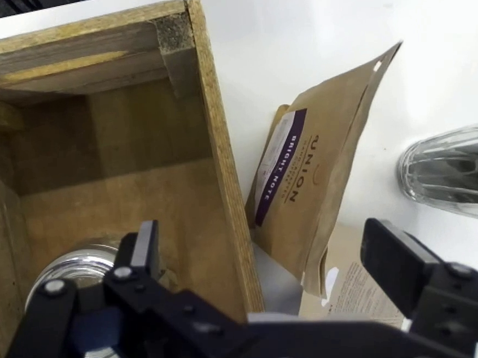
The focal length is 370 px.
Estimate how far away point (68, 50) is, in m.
0.257
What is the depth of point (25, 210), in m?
0.380
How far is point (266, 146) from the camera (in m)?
0.367
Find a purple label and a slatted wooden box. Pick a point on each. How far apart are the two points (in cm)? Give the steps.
Purple label: pixel (289, 150), depth ≈ 28.4 cm
Slatted wooden box: pixel (55, 124), depth ≈ 37.7 cm
Gap across the image ≈ 21.2 cm
Depth gap = 37.7 − 28.4 = 9.3 cm
Distance = √(gap across the image² + depth gap²) = √(21.2² + 9.3²) = 23.2 cm
